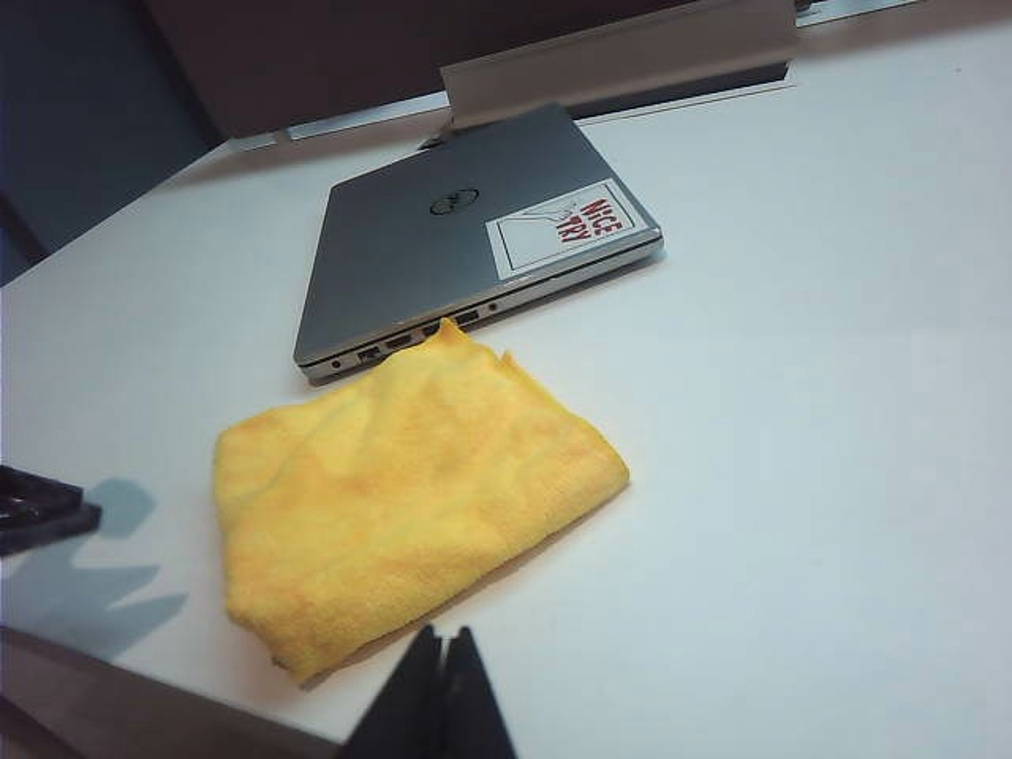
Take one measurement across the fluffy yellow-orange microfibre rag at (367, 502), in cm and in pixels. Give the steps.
Real size ≈ 14.9 cm
Edge pixels: (225, 579), (559, 400)
Size in the image = √((559 − 225)² + (579 − 400)²) = 379 px
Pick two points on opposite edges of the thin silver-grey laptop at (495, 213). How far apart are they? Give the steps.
Real size ≈ 22.9 cm
Edge pixels: (307, 286), (611, 169)
Size in the image = √((611 − 307)² + (286 − 169)²) = 326 px
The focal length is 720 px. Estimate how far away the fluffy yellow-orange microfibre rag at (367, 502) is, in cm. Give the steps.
Depth = focal length × real size ÷ size in the image = 720 × 14.9 ÷ 379 = 28.3 cm
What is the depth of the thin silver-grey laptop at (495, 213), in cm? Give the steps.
Depth = focal length × real size ÷ size in the image = 720 × 22.9 ÷ 326 = 50.6 cm
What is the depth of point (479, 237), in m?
0.48
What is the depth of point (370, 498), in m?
0.30
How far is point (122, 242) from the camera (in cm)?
87.5
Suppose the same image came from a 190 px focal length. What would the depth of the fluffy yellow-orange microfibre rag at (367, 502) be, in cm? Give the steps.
Depth = focal length × real size ÷ size in the image = 190 × 14.9 ÷ 379 = 7.5 cm
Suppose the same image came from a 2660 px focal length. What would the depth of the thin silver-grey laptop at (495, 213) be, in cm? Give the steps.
Depth = focal length × real size ÷ size in the image = 2660 × 22.9 ÷ 326 = 186.9 cm
